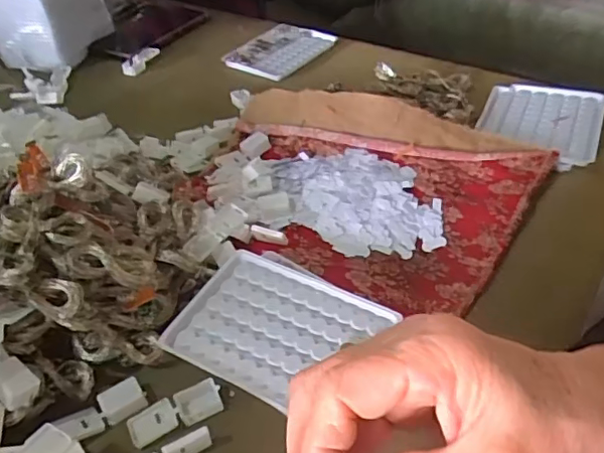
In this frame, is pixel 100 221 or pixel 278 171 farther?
pixel 278 171

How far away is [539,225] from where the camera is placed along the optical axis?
1.524 feet

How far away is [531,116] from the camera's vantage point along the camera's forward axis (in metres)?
0.560

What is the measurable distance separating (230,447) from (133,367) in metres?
0.087

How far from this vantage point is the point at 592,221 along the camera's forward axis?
1.504 feet

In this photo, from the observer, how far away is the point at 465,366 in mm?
184

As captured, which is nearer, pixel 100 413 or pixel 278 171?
pixel 100 413

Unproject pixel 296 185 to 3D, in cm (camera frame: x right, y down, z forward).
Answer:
(-0.5, -3.5, 48.3)

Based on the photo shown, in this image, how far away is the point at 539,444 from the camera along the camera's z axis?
0.596ft

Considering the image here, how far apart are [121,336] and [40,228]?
3.36 inches

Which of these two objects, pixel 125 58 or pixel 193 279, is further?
pixel 125 58

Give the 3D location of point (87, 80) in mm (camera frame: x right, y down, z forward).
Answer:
(-263, -179, 687)

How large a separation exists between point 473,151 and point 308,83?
267 millimetres

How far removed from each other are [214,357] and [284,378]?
47 mm

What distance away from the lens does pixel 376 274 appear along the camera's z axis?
1.349ft

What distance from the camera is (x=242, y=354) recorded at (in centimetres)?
34.9

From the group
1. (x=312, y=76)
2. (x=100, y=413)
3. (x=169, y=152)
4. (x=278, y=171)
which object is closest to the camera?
(x=100, y=413)

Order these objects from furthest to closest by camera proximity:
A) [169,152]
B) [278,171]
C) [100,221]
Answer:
[169,152]
[278,171]
[100,221]

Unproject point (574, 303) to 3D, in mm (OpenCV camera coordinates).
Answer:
(194, 55, 401)

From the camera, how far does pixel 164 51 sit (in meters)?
0.745

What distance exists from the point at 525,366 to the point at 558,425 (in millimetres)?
21

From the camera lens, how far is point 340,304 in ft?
1.226

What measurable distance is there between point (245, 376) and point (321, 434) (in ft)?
0.517
